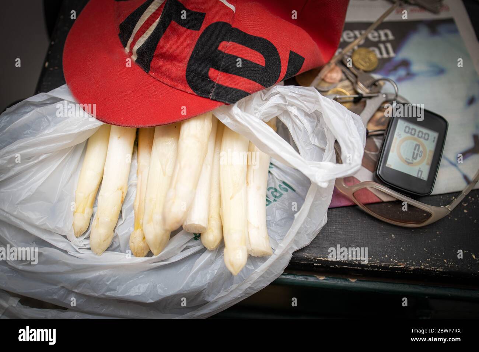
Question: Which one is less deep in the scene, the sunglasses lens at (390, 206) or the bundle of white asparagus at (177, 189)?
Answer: The bundle of white asparagus

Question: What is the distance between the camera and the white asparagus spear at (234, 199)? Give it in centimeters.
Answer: 33.5 centimeters

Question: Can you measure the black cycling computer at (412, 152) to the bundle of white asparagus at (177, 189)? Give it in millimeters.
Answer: 201 millimeters

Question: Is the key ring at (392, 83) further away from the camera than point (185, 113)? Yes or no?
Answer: Yes

